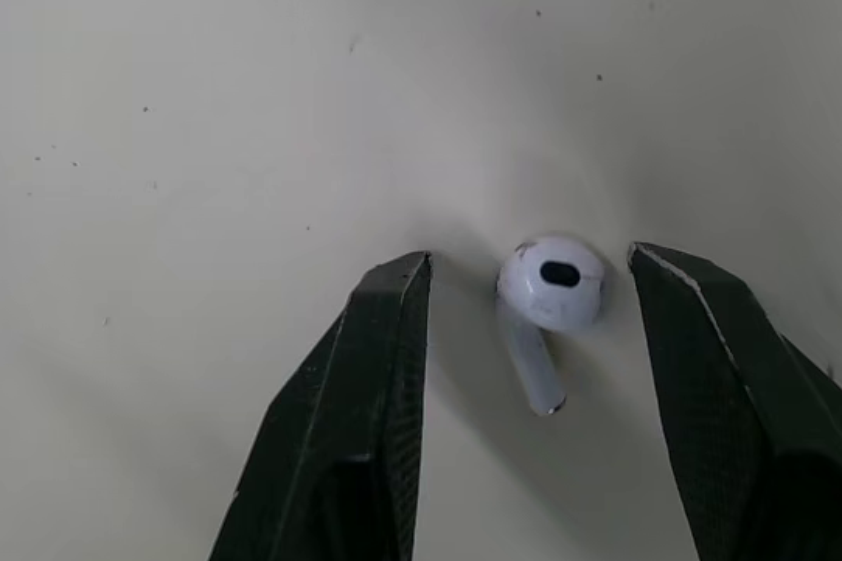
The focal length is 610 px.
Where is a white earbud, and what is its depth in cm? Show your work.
Position in the image: (550, 278)
Endpoints: (518, 373), (569, 238)
Size in the image = sqrt((569 - 518)^2 + (373 - 238)^2) = 144 px
Physical size ≈ 2.4 cm
Depth = focal length * physical size / size in the image = 610 * 2.4 / 144 = 10.2 cm
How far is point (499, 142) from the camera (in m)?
0.10
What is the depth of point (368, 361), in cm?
6.9
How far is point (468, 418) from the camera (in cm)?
10.7
